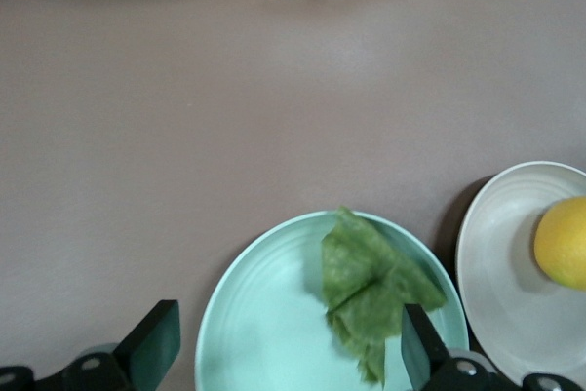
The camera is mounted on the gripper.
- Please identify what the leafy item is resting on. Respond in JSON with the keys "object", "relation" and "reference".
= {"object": "leafy item", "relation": "on", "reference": "mint-green plate"}
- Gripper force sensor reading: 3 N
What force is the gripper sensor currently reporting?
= The gripper force sensor is reporting 3 N.
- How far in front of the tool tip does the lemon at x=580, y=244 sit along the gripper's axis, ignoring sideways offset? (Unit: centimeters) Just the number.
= 14
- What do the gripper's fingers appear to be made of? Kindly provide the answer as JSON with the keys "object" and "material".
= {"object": "gripper fingers", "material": "plastic or rubber, possibly with metal screws"}
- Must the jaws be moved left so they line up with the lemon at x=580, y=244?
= Nope
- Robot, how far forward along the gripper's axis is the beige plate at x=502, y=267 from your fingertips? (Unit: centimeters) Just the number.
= 17
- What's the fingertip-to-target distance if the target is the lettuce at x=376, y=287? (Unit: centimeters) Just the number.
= 13
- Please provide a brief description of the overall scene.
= The photograph shows a plain greyish-brown surface holding a mint-green plate with a piece of green lettuce and, to its right, a pale dish containing a yellow lemon. Two dark gripper fingers extend into view along the bottom edge. The upper portion of the surface is empty.
